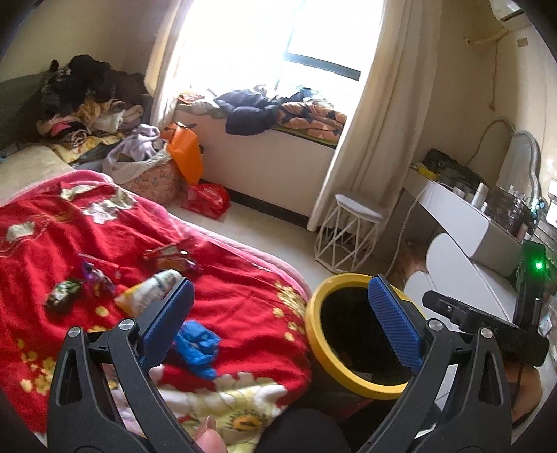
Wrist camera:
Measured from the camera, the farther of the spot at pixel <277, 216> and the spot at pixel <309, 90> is the spot at pixel <277, 216>.
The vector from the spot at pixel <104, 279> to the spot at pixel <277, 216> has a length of 1.51 meters.
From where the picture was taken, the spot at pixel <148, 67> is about 1.22 meters away.
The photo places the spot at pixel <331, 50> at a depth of 1.63 meters.
